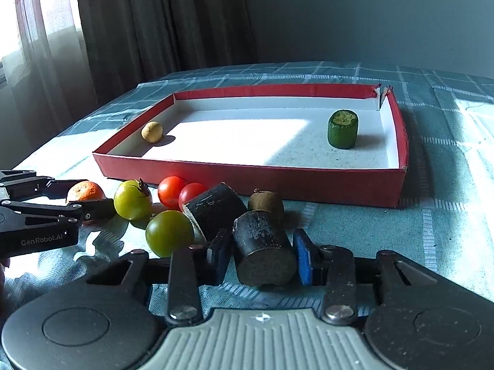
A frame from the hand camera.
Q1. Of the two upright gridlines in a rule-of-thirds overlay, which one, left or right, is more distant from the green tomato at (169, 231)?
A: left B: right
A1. B

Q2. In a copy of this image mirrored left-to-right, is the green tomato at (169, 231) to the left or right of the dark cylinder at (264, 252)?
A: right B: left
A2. A

